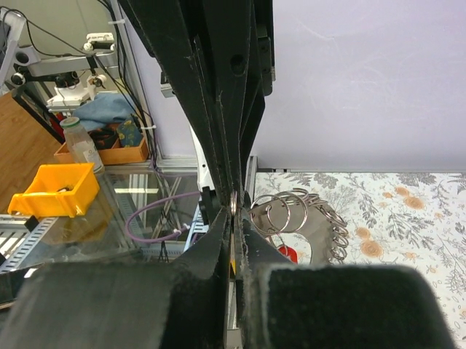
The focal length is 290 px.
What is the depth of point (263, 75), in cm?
18.1
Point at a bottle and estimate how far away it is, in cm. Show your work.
Location: (81, 147)
Opposite edges: (71, 152), (92, 141)
Apparent size = √((92 − 71)² + (152 − 141)²) = 24 px
Real size ≈ 6.1 cm
Depth = focal length × real size ÷ apparent size = 290 × 6.1 ÷ 24 = 73.7 cm
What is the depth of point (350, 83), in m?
0.67
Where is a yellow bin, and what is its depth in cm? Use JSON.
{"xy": [63, 185], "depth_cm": 74.7}
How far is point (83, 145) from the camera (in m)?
0.75
